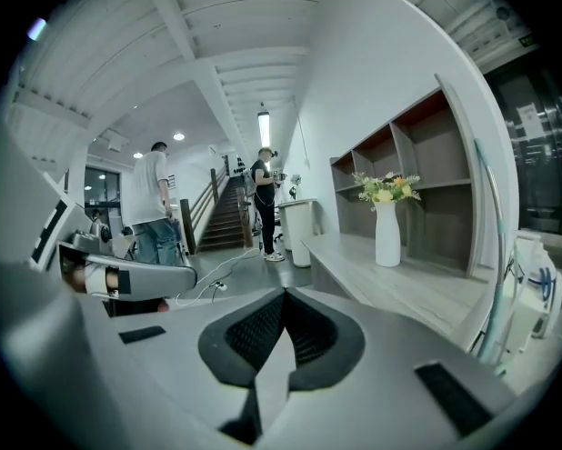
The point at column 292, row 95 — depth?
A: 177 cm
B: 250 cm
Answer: A
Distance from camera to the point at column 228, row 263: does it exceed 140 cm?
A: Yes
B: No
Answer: A
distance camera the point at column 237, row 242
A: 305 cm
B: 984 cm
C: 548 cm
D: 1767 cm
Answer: A
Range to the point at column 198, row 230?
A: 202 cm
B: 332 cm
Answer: B
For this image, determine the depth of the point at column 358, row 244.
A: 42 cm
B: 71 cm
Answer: B
